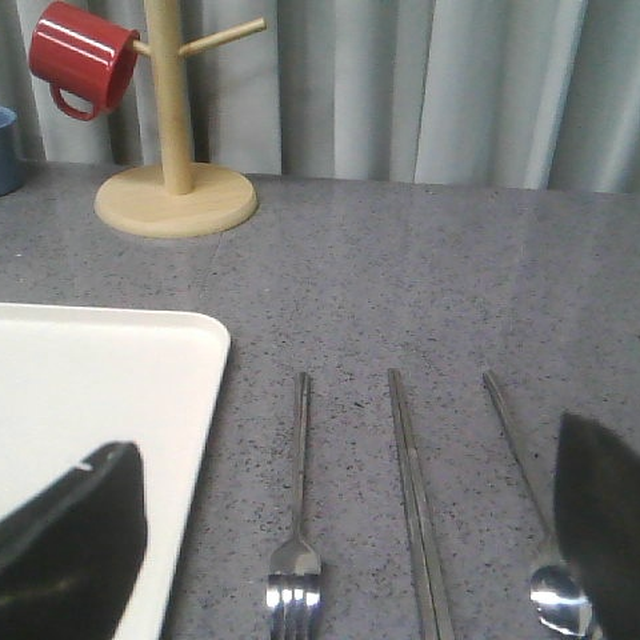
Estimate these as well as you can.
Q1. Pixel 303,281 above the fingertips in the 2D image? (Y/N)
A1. Y

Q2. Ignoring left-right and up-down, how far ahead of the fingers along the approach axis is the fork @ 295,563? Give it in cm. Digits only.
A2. 14.9

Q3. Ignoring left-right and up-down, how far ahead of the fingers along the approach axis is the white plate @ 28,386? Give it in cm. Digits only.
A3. 26.5

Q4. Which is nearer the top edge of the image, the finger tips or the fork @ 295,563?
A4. the finger tips

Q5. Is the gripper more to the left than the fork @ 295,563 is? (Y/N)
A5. N

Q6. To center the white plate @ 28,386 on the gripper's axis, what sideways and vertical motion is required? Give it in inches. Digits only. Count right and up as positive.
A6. -7.8, -4.7

